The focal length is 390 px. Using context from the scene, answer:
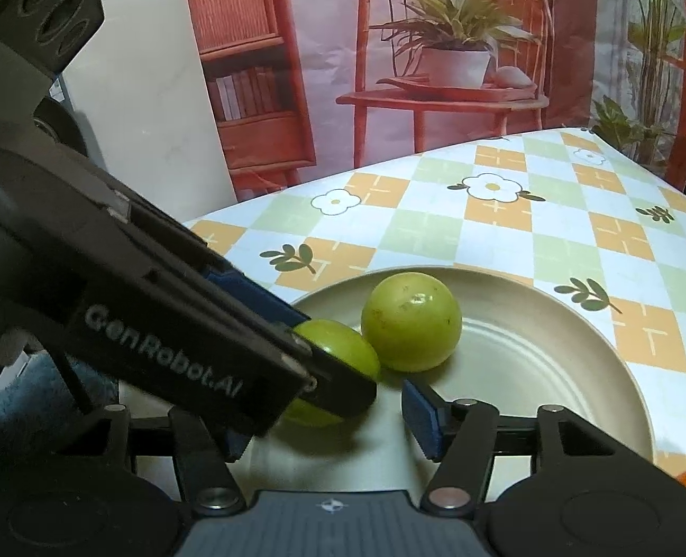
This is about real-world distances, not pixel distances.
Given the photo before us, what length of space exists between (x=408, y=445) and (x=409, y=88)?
732 mm

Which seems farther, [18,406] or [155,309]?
[18,406]

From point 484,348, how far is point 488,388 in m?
0.023

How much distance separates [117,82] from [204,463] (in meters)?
1.259

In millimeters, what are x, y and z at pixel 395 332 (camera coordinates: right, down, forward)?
(22, 23, 165)

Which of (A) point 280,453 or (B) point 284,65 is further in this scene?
(B) point 284,65

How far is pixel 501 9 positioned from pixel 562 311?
709 mm

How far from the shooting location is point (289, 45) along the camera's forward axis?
0.664 m

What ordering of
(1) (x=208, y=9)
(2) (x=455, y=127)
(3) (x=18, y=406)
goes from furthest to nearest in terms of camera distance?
(2) (x=455, y=127)
(1) (x=208, y=9)
(3) (x=18, y=406)

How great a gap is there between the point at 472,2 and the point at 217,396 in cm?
80.3

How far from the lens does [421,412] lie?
0.365 feet

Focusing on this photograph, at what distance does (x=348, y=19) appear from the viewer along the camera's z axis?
63.2 cm

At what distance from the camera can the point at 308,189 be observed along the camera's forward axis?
35.0cm

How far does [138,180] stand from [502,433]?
1328 mm

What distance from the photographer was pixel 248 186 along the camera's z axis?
873 mm

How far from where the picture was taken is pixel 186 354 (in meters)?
0.071

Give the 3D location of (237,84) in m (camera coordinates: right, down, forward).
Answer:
(-0.211, -0.396, 0.717)

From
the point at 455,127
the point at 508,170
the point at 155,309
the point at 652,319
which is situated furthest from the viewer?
the point at 455,127

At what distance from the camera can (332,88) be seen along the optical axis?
28.55 inches

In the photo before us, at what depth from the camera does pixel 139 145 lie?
3.522 ft

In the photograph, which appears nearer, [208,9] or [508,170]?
[508,170]

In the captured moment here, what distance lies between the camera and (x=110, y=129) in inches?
40.85

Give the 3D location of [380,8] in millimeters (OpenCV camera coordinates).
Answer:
(74, -508, 615)
